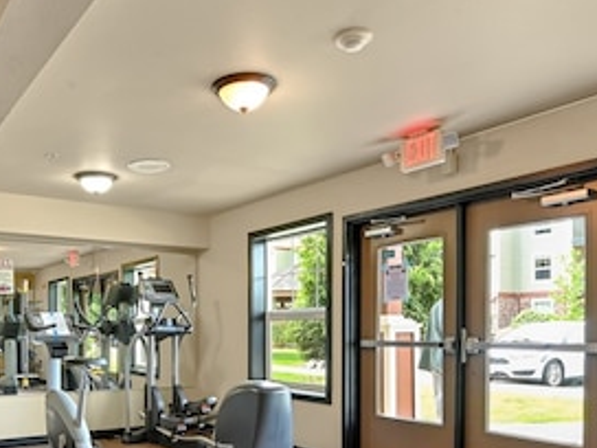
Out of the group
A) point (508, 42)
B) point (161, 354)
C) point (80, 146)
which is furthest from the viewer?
point (161, 354)

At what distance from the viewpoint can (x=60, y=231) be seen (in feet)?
17.8

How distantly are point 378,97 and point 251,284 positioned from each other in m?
2.83

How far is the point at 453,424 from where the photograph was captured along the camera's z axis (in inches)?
171

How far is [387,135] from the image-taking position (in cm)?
429

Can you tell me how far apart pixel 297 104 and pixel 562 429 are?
255 cm

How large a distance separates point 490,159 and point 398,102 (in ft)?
3.10

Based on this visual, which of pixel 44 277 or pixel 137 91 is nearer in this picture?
pixel 137 91

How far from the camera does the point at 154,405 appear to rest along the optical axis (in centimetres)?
583

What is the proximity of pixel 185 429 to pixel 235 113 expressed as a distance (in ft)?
11.0

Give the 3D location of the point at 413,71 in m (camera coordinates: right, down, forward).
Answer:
(0.53, -0.73, 3.30)

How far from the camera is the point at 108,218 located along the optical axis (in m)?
5.81

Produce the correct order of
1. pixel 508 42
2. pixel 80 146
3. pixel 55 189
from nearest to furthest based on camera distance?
pixel 508 42 < pixel 80 146 < pixel 55 189

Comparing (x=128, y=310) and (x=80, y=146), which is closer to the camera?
(x=80, y=146)

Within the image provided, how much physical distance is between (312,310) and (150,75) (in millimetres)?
3036

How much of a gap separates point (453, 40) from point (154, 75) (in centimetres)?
139

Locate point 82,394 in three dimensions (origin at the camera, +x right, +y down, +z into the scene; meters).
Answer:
(-1.74, 1.36, 4.42)

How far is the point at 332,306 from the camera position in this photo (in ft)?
17.3

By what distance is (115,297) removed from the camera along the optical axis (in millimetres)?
5604

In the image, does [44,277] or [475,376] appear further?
[44,277]

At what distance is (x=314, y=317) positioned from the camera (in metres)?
5.50

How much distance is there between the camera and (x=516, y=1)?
8.89 ft

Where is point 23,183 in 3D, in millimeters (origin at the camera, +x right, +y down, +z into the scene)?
(-2360, -356, 4854)
